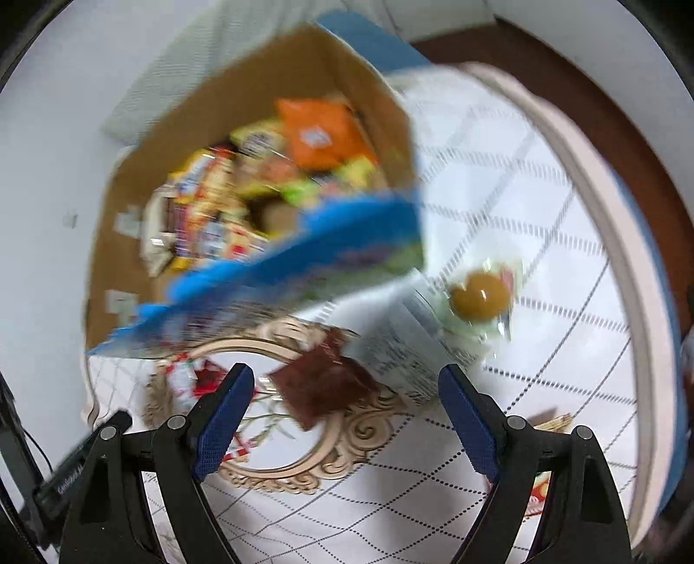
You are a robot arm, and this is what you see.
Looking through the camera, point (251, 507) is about 24 centimeters away.
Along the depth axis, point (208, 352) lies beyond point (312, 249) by 13 centimeters.
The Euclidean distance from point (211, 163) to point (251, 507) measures 43 centimeters.
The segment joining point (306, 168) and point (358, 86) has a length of 9 centimeters.
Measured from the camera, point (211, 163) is 26 centimeters away.
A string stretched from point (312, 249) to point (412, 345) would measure 12 centimeters.
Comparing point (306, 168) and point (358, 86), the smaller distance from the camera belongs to point (358, 86).
